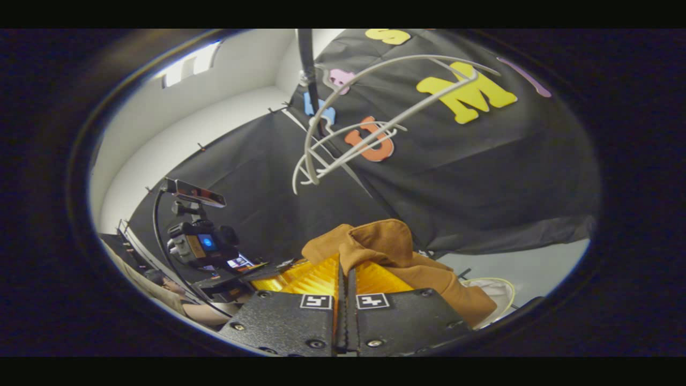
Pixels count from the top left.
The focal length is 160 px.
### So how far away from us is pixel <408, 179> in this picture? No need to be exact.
820 mm or so.

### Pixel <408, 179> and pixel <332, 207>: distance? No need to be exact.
That's roughly 554 mm.

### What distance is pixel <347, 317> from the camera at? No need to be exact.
Roughly 62 mm from the viewpoint.

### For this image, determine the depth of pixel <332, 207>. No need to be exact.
The depth is 1131 mm.

